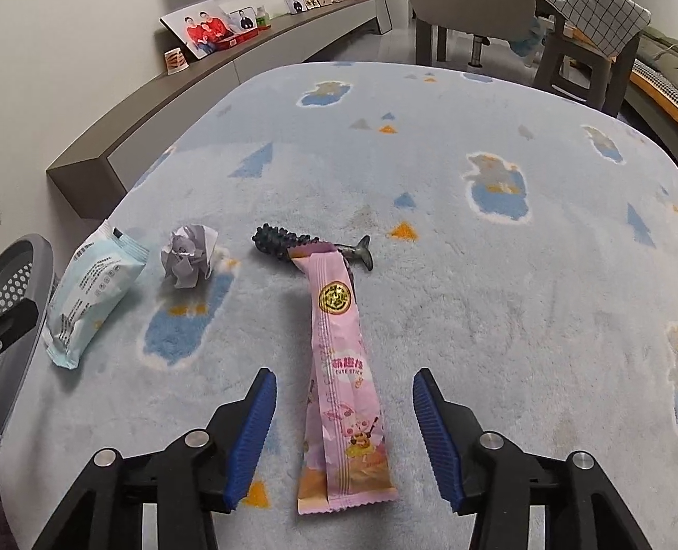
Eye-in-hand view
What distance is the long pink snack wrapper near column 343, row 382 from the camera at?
12.9 cm.

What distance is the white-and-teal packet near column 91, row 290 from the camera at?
16.0 cm.

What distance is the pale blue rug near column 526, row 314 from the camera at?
16.0 cm.

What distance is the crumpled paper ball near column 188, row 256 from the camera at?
16.8 cm.

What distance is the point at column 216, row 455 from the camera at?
6.9 cm.

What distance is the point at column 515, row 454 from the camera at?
6.4 cm.

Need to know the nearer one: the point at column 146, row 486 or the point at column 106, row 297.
The point at column 146, row 486.

